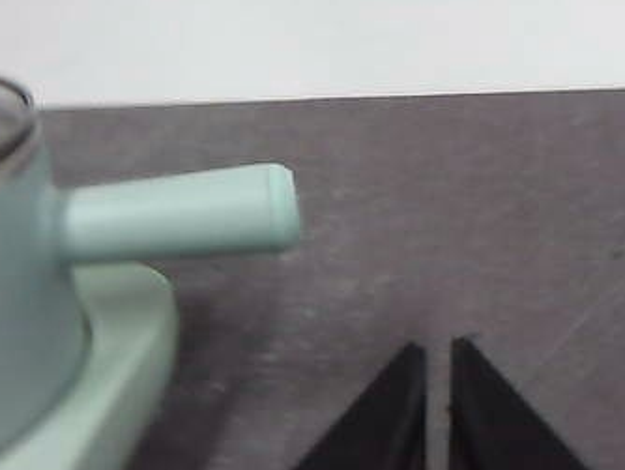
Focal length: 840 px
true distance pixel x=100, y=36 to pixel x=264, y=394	49.2 cm
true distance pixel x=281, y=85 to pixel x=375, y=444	69.4 cm
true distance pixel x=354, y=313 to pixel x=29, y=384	18.1 cm
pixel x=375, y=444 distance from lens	9.2 cm
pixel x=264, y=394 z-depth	39.2 cm
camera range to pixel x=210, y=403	39.1 cm
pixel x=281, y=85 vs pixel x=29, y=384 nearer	pixel x=29, y=384
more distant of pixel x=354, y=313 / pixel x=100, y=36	pixel x=100, y=36
